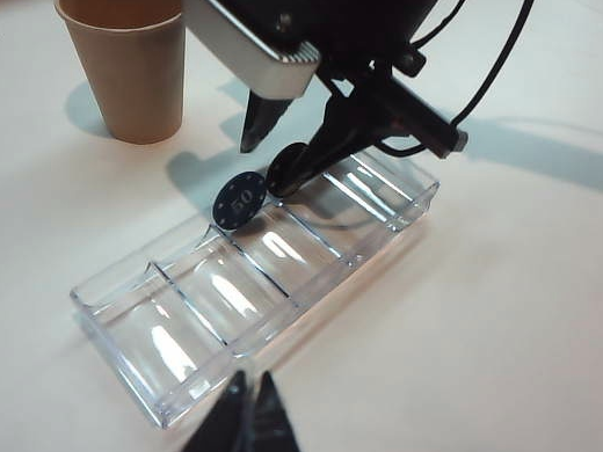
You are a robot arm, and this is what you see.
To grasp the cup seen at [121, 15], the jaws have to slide left.
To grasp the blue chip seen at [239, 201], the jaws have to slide left.
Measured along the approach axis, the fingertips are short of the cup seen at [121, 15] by 29.1 cm.
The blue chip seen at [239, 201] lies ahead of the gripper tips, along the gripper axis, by 19.1 cm.
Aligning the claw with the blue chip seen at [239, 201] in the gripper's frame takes 2.8 cm left and 7.5 cm down.
